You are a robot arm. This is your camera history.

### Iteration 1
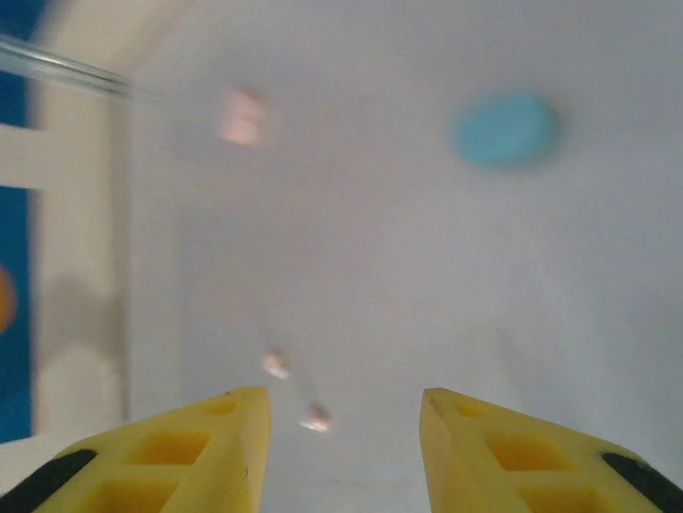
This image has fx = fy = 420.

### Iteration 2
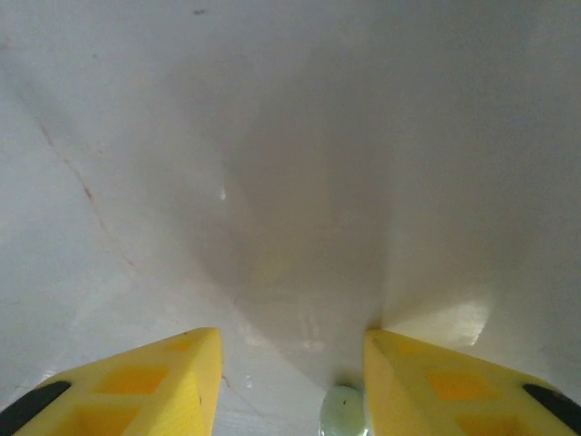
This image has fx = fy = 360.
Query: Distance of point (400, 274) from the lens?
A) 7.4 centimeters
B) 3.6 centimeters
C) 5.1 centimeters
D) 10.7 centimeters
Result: A
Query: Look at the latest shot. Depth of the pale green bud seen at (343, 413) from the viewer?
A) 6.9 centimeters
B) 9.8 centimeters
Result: B
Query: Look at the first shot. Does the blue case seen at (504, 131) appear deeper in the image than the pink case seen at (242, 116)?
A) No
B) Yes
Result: A
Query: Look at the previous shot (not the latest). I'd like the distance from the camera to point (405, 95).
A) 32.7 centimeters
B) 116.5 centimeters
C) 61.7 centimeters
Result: A
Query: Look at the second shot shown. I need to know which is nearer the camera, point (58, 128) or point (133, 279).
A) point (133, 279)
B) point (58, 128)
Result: B
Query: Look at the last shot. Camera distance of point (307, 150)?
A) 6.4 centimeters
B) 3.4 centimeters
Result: A
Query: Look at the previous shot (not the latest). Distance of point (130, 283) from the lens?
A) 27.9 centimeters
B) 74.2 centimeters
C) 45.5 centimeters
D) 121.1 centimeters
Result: B
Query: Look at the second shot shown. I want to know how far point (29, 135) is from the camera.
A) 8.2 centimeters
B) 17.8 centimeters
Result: A
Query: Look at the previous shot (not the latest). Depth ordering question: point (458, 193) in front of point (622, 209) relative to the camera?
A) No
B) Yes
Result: A
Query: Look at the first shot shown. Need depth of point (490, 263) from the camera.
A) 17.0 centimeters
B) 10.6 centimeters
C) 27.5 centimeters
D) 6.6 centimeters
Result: C
